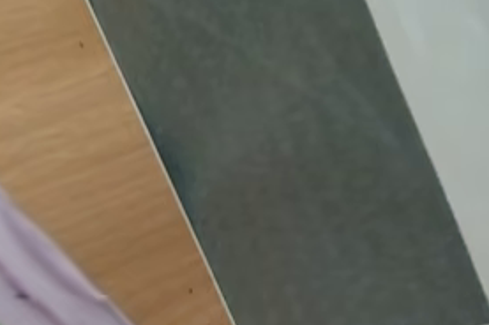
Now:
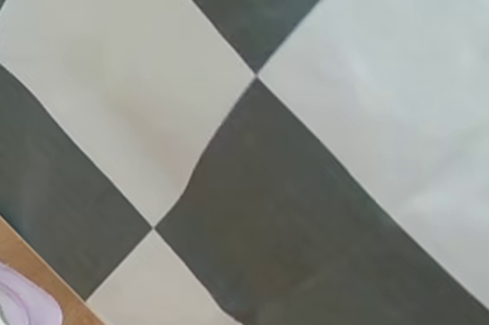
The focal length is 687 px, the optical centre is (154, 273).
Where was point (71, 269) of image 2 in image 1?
[254, 313]
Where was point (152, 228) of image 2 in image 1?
out of view
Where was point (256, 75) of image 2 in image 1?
out of view
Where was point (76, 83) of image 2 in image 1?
out of view
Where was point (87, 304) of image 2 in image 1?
out of view
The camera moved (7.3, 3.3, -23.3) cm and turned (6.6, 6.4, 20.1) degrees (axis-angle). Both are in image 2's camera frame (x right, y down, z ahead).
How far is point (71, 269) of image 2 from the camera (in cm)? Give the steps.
Match in image 1: (254, 313)
Lens distortion: small
With the camera's turn undone = (254, 313) rotated by (-6.6, -6.4, -20.1) degrees = (200, 367)
Disparity in x = 200 - 71 = 129 px
Pixels from centre = 200 - 154 = 46 px
Depth = (focal length × move right - pixels from centre × move ahead) / disparity = (687 × 7.3 - 46 × (-23.3)) / 129 = (5015.1 - (-1071.8)) / 129 = 6086.9 / 129 = 47.2 cm
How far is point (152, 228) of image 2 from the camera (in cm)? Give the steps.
Match in image 1: out of view, so can't triangulate
Depth ≈ 41.8 cm
